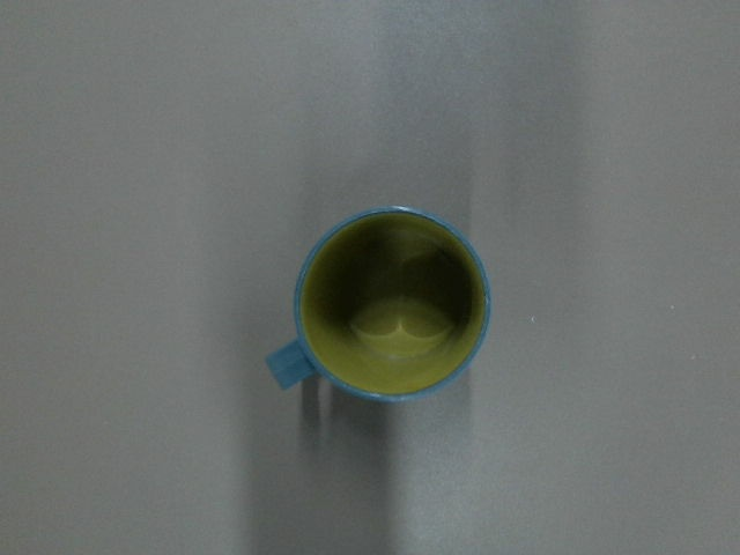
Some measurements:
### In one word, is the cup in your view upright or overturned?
Upright

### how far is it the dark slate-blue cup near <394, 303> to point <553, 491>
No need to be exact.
around 145mm

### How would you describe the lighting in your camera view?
Dim, with soft shadows

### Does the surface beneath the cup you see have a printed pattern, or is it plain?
The surface is plain grey with no printed pattern, only soft shadows and reflections.

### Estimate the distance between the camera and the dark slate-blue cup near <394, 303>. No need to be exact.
around 323mm

